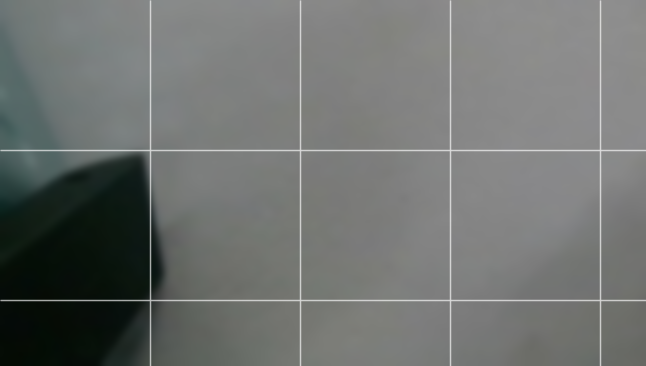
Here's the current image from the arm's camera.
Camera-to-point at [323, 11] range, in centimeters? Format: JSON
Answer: {"estimate_cm": 12}
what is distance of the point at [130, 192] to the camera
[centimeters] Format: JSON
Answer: {"estimate_cm": 8}
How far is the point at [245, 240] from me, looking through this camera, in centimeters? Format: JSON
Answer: {"estimate_cm": 10}
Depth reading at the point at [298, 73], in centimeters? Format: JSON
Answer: {"estimate_cm": 12}
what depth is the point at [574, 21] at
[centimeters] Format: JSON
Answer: {"estimate_cm": 11}
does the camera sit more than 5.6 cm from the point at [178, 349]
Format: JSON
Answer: {"estimate": true}
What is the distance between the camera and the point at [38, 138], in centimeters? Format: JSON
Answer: {"estimate_cm": 10}
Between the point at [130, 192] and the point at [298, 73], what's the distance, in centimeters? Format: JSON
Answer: {"estimate_cm": 5}
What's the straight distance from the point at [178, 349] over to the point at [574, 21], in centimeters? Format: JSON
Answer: {"estimate_cm": 10}
